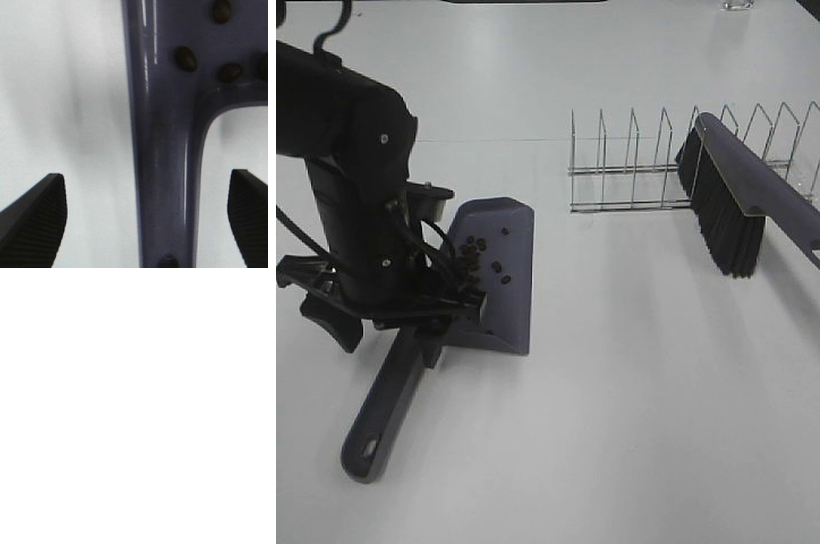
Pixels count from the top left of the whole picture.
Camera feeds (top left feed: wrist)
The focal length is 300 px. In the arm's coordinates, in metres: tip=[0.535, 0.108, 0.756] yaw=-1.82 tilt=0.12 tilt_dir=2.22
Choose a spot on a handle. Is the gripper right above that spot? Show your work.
Handle: at (161, 182)
Going straight down, the gripper lands at: (148, 155)
Error right in the picture ≈ 0.007 m
Error up in the picture ≈ -0.015 m
Picture right, in the arm's axes = (cos(yaw), sin(yaw)) = (cos(-1.82), sin(-1.82)) = (-0.247, -0.969)
Picture up, in the arm's axes = (-sin(yaw), cos(yaw)) = (0.969, -0.247)
Move = error right × picture right + error up × picture up = 0.007 × (-0.247, -0.969) + (-0.015) × (0.969, -0.247) = (-0.016, -0.003) m
Target = tip + move = (0.535, 0.108) + (-0.016, -0.003) = (0.519, 0.105) m
Distance to move = √((-0.016)² + (-0.003)²) = 0.016 m
Lined up (within 0.02 m)? 0.016 < 0.02, so yes
